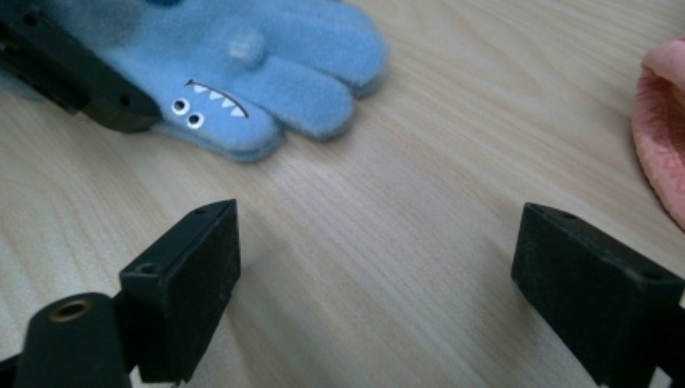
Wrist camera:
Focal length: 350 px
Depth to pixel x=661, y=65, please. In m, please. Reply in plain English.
The distance between the lens and pixel x=661, y=65 is 0.107 m.
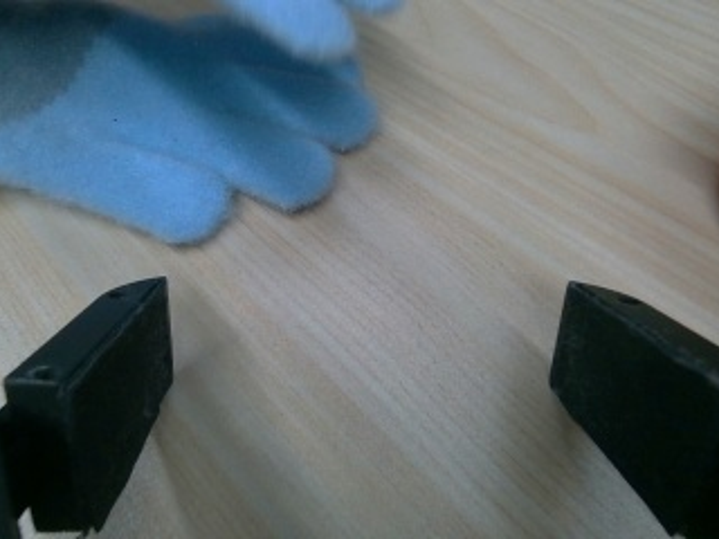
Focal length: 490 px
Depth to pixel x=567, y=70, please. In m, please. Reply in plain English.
The distance between the lens and pixel x=567, y=70 is 0.155 m.
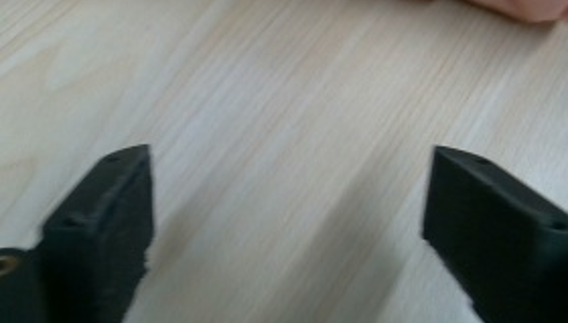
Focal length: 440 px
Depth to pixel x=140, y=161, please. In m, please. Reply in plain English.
The distance between the lens and pixel x=140, y=161 is 0.087 m.
